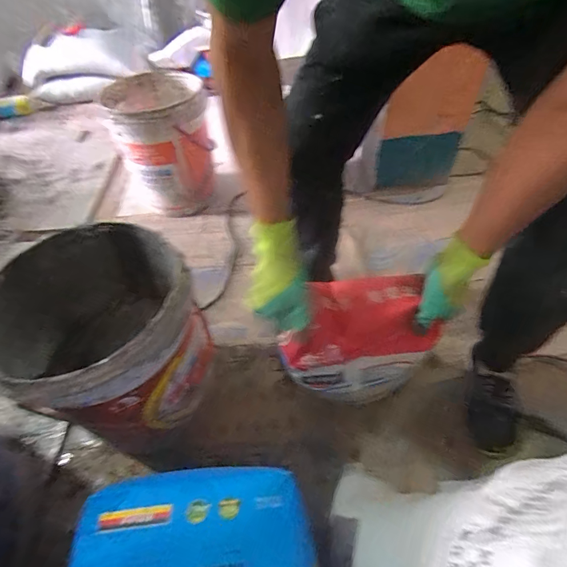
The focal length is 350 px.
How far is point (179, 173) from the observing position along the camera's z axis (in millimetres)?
1031

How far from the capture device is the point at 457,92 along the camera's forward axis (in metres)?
0.919

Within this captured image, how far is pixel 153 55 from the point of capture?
5.128 feet

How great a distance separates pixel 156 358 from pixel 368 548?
373 millimetres

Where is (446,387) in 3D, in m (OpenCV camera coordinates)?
(0.337, 0.215, 0.719)

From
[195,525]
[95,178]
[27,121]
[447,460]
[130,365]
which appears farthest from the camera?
[27,121]

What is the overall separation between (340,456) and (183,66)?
68.18 inches

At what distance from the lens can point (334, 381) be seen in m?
0.595

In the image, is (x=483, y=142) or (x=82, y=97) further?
(x=82, y=97)

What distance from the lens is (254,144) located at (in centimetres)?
40.3

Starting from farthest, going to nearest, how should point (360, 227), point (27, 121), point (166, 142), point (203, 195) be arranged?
point (27, 121) → point (203, 195) → point (360, 227) → point (166, 142)

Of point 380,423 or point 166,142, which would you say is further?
point 166,142

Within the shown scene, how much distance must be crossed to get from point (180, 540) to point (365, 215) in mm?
914

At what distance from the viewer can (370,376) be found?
1.976ft

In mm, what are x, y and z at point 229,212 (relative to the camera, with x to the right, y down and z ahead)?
(-180, -235, 1155)

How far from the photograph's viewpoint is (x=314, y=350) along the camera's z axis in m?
0.544

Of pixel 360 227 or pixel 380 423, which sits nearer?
pixel 380 423

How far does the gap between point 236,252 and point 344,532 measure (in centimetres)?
74.3

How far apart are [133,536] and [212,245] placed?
0.781 meters

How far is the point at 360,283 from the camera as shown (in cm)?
55.7

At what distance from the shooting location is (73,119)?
61.02 inches

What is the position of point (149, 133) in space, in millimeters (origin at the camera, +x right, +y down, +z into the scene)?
(-361, -404, 935)

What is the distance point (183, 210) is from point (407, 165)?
0.738m
